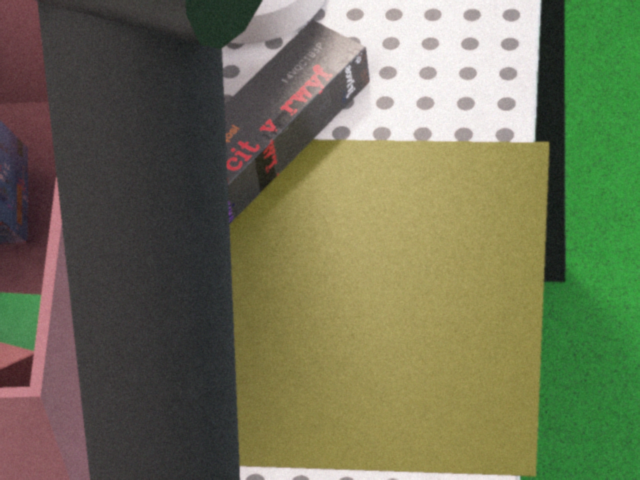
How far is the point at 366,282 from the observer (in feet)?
4.467

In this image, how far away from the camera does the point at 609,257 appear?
2242 millimetres

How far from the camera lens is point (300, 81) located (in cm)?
142.4

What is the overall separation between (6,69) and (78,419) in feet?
1.247

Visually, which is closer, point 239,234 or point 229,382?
point 229,382

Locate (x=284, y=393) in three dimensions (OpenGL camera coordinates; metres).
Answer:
(-0.022, -0.096, -1.315)

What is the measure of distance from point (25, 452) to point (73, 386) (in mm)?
54

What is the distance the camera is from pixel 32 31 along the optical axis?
4.676 ft

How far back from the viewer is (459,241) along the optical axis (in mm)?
1375

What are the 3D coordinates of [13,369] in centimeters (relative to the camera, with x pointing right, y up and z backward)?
(-17.5, -7.4, -120.2)

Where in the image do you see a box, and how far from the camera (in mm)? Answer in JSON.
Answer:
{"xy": [288, 107], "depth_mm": 1411}

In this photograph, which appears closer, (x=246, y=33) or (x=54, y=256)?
(x=54, y=256)

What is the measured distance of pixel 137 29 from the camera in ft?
2.320

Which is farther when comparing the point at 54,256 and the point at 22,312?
the point at 22,312

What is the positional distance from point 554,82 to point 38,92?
65.8cm

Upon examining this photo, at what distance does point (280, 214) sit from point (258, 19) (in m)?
0.158

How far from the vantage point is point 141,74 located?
2.360 feet

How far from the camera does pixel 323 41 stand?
1445 mm
